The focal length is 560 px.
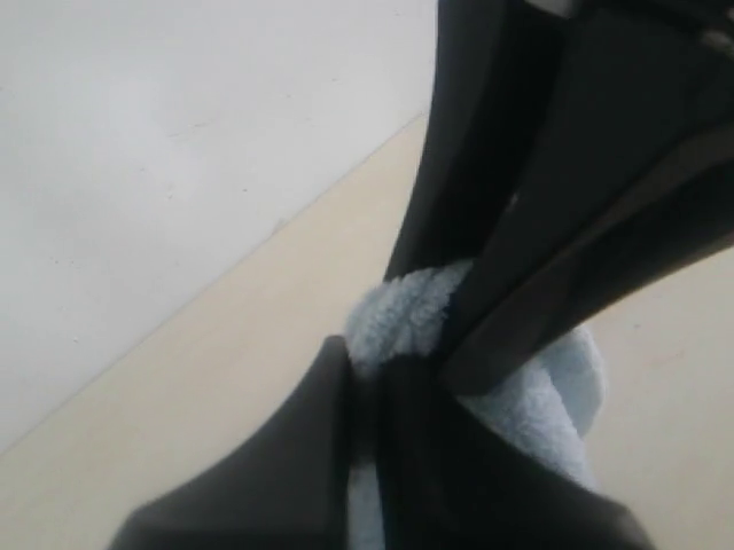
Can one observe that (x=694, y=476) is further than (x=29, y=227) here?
No

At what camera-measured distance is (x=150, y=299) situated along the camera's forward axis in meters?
0.558

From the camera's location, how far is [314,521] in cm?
5.3

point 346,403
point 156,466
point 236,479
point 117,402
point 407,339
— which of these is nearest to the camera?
point 236,479

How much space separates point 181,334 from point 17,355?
138mm

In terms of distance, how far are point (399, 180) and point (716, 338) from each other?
13.21 inches

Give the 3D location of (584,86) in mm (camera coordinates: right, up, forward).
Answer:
(27, 20, 71)

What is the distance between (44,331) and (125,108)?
21.0 centimetres

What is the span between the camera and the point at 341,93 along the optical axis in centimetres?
60.2

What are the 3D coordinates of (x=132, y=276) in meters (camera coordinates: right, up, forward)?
(-0.219, -0.026, 0.534)

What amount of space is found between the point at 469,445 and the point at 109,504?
47.1 centimetres

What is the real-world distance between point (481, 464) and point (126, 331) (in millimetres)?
549

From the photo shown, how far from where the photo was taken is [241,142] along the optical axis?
549 mm

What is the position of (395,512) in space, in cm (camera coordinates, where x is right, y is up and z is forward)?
(0.4, -3.8, 8.2)

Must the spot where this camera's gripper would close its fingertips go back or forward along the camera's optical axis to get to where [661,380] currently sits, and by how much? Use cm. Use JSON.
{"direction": "forward", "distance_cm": 25.5}

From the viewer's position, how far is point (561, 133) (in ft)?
0.246

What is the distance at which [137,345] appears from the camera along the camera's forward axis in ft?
1.873

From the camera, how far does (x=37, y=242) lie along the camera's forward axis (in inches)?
18.38

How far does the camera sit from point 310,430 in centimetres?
7.8

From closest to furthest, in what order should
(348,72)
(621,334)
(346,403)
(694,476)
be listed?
1. (346,403)
2. (694,476)
3. (621,334)
4. (348,72)

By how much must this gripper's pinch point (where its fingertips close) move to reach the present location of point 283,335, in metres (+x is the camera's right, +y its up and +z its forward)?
(-0.076, -0.047, 0.396)

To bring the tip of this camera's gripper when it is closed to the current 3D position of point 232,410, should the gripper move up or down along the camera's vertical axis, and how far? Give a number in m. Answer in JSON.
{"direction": "down", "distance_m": 0.104}

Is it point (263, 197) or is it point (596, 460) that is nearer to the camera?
point (596, 460)

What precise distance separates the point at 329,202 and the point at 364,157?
0.245ft

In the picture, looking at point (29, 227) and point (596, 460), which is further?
point (29, 227)

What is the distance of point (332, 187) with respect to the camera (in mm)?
649

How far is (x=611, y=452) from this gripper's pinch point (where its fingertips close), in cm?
29.5
